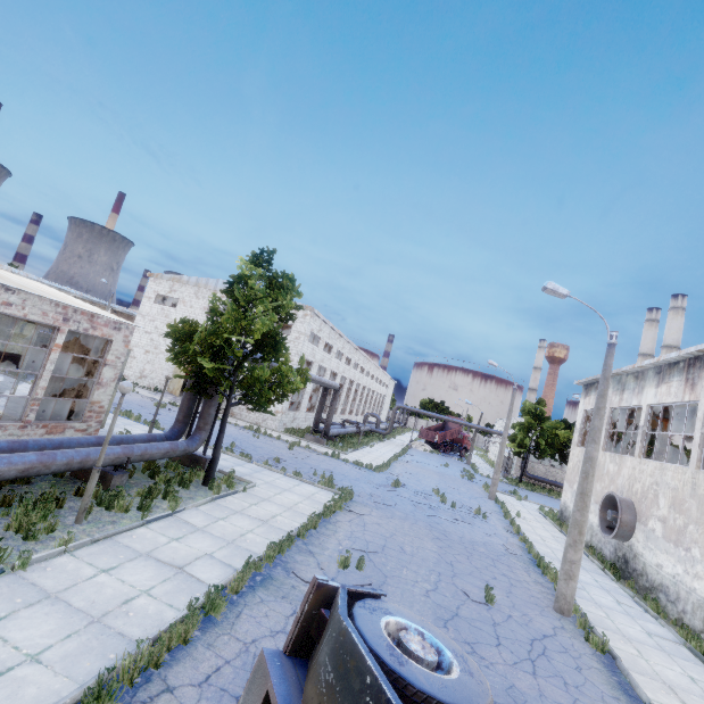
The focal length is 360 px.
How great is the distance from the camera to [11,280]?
38.7 ft

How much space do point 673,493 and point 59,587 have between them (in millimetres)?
19467

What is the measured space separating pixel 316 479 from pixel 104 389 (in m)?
10.6

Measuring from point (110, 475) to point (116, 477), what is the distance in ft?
0.53

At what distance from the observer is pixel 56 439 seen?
10136 millimetres

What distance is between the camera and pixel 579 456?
24.2m

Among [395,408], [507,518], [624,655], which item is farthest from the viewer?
[395,408]

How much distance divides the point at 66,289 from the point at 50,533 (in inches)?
1998

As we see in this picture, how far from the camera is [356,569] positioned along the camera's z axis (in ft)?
33.5

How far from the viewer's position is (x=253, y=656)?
240 inches

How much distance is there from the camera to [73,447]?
34.4 feet

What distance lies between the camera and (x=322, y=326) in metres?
36.4

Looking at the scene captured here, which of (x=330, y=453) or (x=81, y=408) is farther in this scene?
(x=330, y=453)

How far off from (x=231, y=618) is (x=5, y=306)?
10211 mm

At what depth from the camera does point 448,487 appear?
27.4m

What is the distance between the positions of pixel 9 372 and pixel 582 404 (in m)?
38.9

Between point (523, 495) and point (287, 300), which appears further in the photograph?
point (523, 495)

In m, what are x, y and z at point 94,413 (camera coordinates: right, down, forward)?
(-9.53, 2.29, 13.48)

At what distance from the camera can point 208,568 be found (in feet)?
27.0

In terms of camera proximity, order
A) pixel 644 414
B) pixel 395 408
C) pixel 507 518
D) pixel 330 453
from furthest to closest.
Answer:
pixel 395 408
pixel 330 453
pixel 507 518
pixel 644 414

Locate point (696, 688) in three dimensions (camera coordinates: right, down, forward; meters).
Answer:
(8.42, 8.24, 8.94)

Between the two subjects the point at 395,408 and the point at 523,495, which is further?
the point at 395,408

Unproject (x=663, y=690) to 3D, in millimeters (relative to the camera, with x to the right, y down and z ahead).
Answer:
(7197, 7839, 8445)
